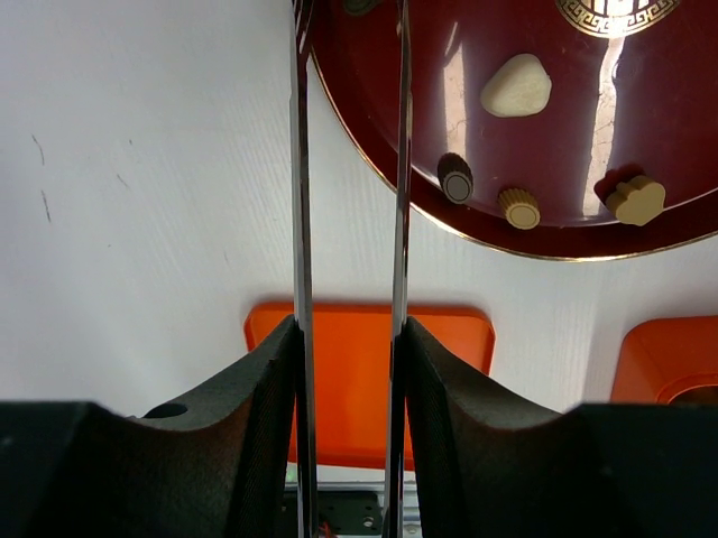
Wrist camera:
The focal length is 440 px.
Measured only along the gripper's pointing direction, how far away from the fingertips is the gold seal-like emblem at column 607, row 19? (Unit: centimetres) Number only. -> 14.6
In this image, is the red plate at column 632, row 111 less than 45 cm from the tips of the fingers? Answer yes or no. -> yes
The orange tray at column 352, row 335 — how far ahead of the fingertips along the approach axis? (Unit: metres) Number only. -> 0.096
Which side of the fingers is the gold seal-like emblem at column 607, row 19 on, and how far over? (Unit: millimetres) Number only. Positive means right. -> 125
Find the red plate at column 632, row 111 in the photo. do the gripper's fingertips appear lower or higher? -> lower
